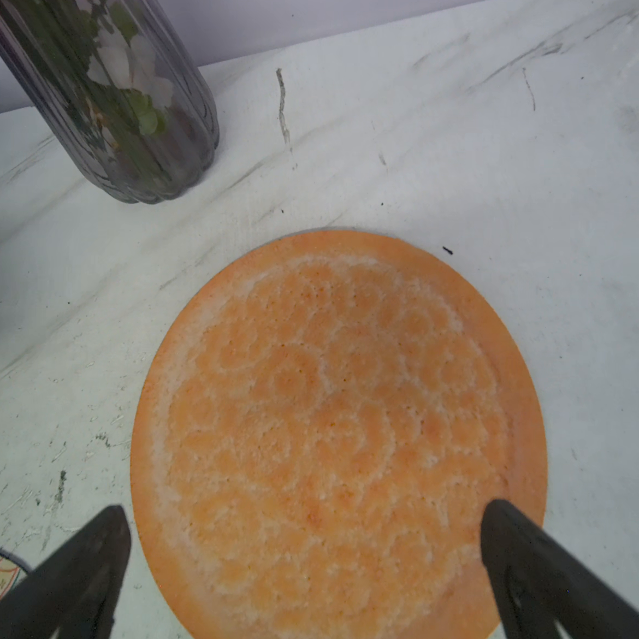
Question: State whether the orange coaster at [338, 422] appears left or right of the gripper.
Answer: Right.

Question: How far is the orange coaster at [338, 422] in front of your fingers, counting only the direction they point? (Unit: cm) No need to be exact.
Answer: ~9 cm.

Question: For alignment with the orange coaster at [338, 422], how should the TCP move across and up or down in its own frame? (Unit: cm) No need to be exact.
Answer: 2 cm to the right and 5 cm down.

